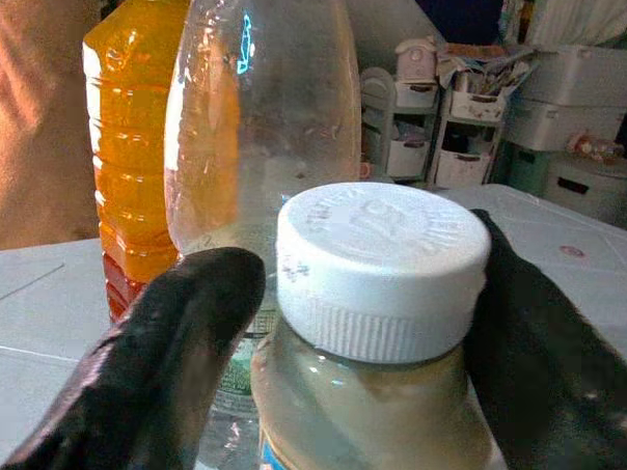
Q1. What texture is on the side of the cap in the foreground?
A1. The side of the cap has fine vertical ridges.

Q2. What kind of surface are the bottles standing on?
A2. They are standing on a pale, whitish tabletop indoors.

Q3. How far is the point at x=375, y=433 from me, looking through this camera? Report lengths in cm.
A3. 7.1 cm

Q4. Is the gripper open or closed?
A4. The gripper is open, with its two dark fingers spread apart on either side of a capped container.

